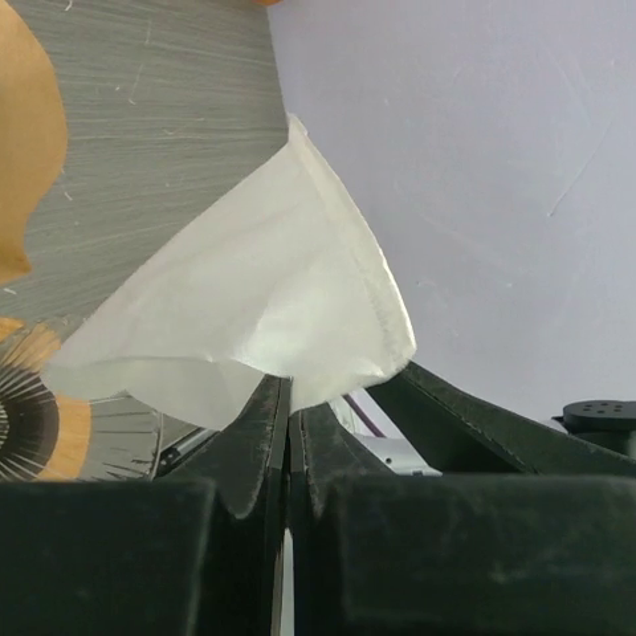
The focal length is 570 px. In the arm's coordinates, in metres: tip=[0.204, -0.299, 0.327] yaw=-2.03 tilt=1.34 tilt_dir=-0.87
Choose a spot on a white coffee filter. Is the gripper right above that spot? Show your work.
White coffee filter: pixel (263, 298)
Spot straight below the gripper: (181, 396)
Gap right in the image ≈ 0.004 m
Gap up in the image ≈ 0.028 m
Image right, in the arm's axes = (cos(yaw), sin(yaw)) = (cos(-2.03), sin(-2.03)) = (-0.443, -0.896)
Image up, in the arm's axes = (-sin(yaw), cos(yaw)) = (0.896, -0.443)
Move = gap right × image right + gap up × image up = 0.004 × (-0.443, -0.896) + 0.028 × (0.896, -0.443) = (0.023, -0.016) m
New position = tip + move = (0.204, -0.299) + (0.023, -0.016) = (0.227, -0.315) m
Length of the move = √(0.023² + (-0.016)²) = 0.028 m
Lined up (within 0.02 m)? 0.028 ≥ 0.02, so no
